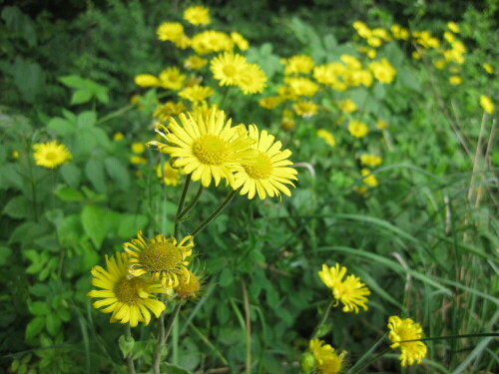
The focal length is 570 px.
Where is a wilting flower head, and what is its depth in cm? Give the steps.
Pixel: (125, 292)
Edge pixels: (94, 266), (157, 317)
Apparent size = √((157 - 94)² + (317 - 266)²) = 81 px
True size ≈ 3.7 cm
Distance = focal length · true size / apparent size = 570 · 3.7 / 81 = 26.0 cm
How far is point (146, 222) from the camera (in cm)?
37.5
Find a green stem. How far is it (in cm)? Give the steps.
Pixel: (181, 206)
Edge pixels: (174, 236), (188, 175)
Apparent size = √((188 - 174)² + (236 - 175)²) = 63 px
True size ≈ 2.9 cm
Distance = focal length · true size / apparent size = 570 · 2.9 / 63 = 26.2 cm
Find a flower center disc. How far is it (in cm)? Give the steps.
Pixel: (161, 257)
Edge pixels: (139, 259), (182, 255)
Apparent size = √((182 - 139)² + (259 - 255)²) = 43 px
True size ≈ 1.9 cm
Distance = focal length · true size / apparent size = 570 · 1.9 / 43 = 25.2 cm
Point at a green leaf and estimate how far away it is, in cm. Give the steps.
Pixel: (94, 223)
Edge pixels: (91, 205), (99, 247)
Apparent size = √((99 - 91)² + (247 - 205)²) = 43 px
True size ≈ 2.8 cm
Distance = focal length · true size / apparent size = 570 · 2.8 / 43 = 37.1 cm
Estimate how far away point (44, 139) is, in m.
0.389
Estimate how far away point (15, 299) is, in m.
0.367
